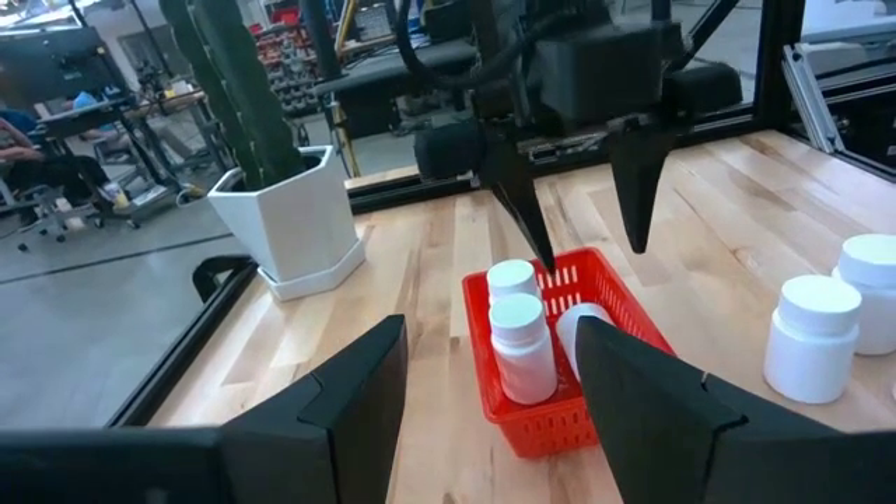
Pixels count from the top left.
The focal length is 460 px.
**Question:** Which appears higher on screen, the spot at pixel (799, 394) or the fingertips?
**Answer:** The fingertips

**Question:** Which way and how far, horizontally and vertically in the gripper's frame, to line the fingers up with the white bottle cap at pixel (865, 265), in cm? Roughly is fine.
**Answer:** Right 24 cm, then down 4 cm

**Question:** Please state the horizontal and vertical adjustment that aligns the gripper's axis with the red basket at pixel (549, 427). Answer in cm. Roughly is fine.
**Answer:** Right 5 cm, then down 13 cm

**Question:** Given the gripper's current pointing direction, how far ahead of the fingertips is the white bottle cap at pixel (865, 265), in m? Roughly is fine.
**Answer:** 0.15 m

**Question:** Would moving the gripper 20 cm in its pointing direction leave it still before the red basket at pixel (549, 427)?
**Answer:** No

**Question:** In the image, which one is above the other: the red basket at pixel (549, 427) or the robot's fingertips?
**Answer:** The robot's fingertips

